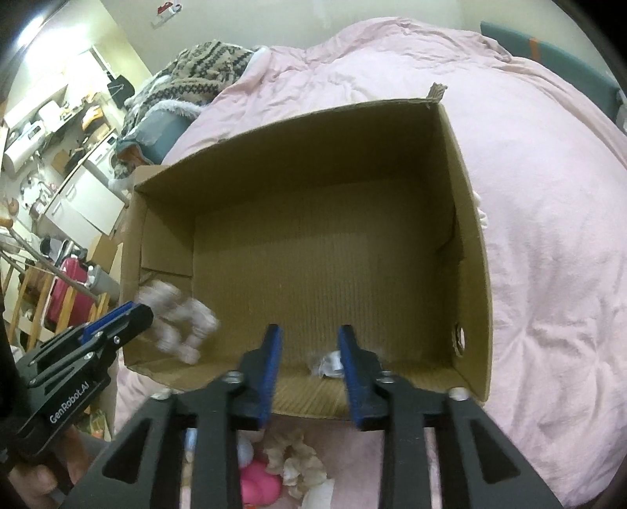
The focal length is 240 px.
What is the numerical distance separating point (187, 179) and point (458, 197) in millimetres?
220

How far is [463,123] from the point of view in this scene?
0.30m

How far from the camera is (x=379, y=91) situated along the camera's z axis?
46.0 centimetres

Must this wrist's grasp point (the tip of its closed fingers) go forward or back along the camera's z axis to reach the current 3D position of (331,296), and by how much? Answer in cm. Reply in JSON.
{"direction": "forward", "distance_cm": 8.9}

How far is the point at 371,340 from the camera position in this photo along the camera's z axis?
20.0 cm

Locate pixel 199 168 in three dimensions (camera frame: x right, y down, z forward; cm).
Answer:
(-9.7, -8.9, 18.0)

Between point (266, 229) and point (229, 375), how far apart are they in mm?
189

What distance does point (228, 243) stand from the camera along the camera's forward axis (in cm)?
26.2

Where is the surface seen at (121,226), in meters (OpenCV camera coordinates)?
(-1.992, -0.472, 1.917)

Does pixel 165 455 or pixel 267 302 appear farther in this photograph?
pixel 267 302

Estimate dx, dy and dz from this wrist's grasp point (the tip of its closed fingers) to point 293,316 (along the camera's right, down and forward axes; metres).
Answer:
(-0.018, 0.006, 0.097)

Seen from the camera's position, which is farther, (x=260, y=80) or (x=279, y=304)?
(x=260, y=80)

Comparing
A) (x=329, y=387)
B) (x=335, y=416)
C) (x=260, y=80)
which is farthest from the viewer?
(x=260, y=80)

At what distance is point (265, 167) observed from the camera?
19.2 centimetres

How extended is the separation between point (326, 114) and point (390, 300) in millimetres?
157

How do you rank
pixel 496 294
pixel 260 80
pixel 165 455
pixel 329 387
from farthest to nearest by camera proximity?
pixel 260 80 > pixel 496 294 > pixel 329 387 > pixel 165 455

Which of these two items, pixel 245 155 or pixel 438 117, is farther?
pixel 245 155

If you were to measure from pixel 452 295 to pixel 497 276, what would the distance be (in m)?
0.09

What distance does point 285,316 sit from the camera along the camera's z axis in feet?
0.75

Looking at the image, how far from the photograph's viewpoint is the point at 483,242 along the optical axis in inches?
3.81

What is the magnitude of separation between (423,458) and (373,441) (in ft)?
0.47

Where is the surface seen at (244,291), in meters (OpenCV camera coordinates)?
(-0.070, 0.021, 0.246)

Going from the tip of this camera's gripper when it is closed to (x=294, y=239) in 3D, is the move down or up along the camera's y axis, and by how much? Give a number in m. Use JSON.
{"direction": "up", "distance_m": 0.068}

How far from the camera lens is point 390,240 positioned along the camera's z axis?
20.9cm

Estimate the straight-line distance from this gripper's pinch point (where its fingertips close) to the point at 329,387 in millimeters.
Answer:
54

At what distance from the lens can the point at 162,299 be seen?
0.18 m

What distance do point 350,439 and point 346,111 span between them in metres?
0.24
